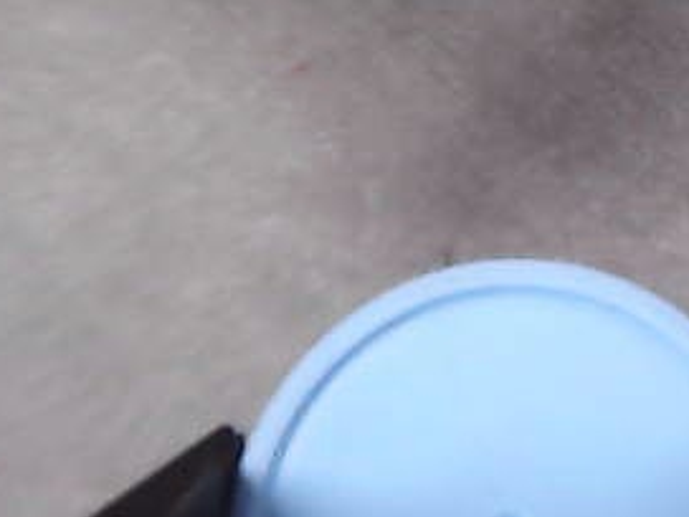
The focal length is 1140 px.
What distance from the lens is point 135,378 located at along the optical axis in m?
0.29

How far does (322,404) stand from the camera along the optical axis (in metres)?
0.12

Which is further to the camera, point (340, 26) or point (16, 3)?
point (16, 3)

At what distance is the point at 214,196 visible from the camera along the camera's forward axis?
0.982ft

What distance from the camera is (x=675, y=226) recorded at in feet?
0.89

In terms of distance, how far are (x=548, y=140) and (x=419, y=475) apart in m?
0.18

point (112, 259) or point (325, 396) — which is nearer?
point (325, 396)

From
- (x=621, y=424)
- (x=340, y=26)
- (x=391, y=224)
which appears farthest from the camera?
(x=340, y=26)

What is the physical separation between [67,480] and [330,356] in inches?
7.03

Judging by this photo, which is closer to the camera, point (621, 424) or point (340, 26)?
point (621, 424)

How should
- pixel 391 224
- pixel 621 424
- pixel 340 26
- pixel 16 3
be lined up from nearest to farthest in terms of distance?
pixel 621 424 → pixel 391 224 → pixel 340 26 → pixel 16 3

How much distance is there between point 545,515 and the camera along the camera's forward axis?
0.359ft

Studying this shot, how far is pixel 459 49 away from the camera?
298 millimetres

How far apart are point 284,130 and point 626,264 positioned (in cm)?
9.6

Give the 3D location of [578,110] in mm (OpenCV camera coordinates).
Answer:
(59, -38, 285)

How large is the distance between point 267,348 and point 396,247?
0.129 feet

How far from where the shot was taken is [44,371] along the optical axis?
29.3 cm

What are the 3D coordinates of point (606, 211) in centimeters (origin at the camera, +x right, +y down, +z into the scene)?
(6.4, -1.1, 27.5)

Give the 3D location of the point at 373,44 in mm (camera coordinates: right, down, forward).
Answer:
(8, -57, 304)

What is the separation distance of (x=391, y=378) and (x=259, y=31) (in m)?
0.21

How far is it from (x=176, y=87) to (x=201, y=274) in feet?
0.18

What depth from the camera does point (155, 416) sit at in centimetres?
28.3

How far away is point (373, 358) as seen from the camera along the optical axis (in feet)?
0.39
